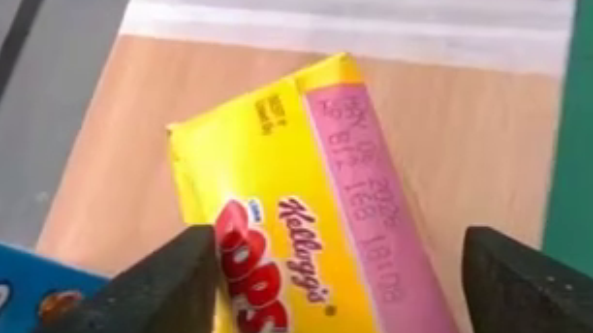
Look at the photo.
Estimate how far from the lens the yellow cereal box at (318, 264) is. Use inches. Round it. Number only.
4
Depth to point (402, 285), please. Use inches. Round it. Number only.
4
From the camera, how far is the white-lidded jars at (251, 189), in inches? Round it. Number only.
can't see any white-lidded jars
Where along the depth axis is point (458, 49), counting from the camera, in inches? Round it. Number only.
9
